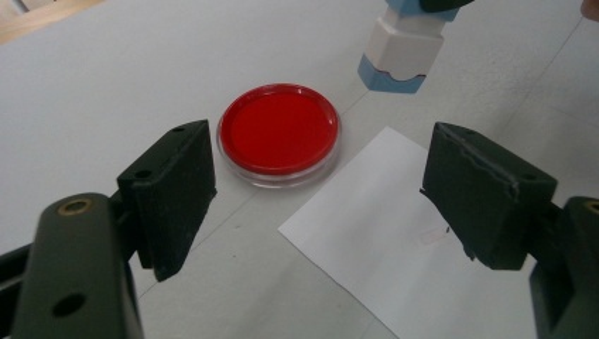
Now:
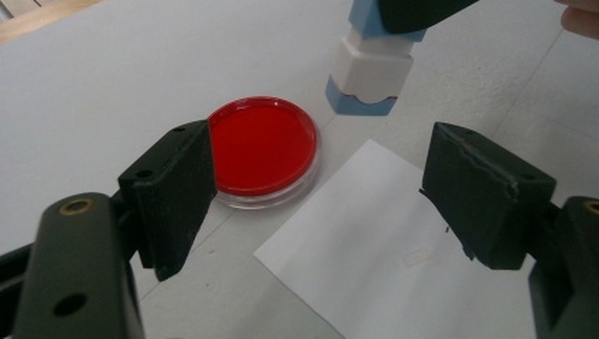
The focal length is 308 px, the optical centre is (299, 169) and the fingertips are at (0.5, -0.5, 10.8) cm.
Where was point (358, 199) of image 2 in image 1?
[376, 182]
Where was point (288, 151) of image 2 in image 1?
[311, 135]
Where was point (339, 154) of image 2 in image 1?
[359, 139]
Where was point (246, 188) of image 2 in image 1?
[271, 167]
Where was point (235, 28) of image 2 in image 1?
[255, 20]
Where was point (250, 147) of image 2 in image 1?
[274, 130]
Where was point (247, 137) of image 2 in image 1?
[271, 121]
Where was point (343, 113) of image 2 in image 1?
[375, 89]
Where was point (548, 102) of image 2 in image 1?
[561, 95]
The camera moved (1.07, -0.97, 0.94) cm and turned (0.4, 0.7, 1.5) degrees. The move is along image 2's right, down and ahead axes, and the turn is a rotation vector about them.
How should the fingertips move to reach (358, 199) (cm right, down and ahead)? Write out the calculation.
Same point in image 1: (376, 182)
Lens distortion: small
With the camera's turn undone = (376, 182) rotated by (-0.4, -0.7, -1.5) degrees = (372, 182)
Disparity in y = 182 - 199 = -17 px
Pixels from centre = 182 - 169 = 13 px
Depth = (focal length · move down - pixels from centre · move ahead) / disparity = (308 · (-0.97) - 13 · 0.94) / (-17) = (-298.76 - 12.22) / (-17) = -310.98 / (-17) = 18.3 cm
Right of the camera = (x - centre x) · depth / focal length = (358 - 299) · 18.3 / 308 = 3.5 cm
Down from the camera = (y - centre y) · depth / focal length = (199 - 169) · 18.3 / 308 = 1.8 cm
Offset = (right, down, depth) - fingertips = (3.5, 1.8, 18.3) - (0.5, -0.5, 10.8) = (3.0, 2.3, 7.5) cm
Between the fingers? no
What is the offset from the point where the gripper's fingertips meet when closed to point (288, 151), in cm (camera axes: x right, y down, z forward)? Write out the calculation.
Same point in image 1: (311, 135)
Lens distortion: small
With the camera's turn undone = (311, 135) rotated by (-0.4, -0.7, -1.5) degrees = (306, 137)
Disparity in x = 306 - 288 = 18 px
Pixels from centre = 306 - 299 = 7 px
Depth = (focal length · move right - pixels from centre · move ahead) / disparity = (308 · 1.07 - 7 · 0.94) / 18 = (329.56 - 6.58) / 18 = 322.98 / 18 = 17.9 cm
Right of the camera = (x - centre x) · depth / focal length = (288 - 299) · 17.9 / 308 = -0.6 cm
Down from the camera = (y - centre y) · depth / focal length = (151 - 169) · 17.9 / 308 = -1.0 cm
Offset = (right, down, depth) - fingertips = (-0.6, -1.0, 17.9) - (0.5, -0.5, 10.8) = (-1.1, -0.5, 7.1) cm
Between the fingers? no
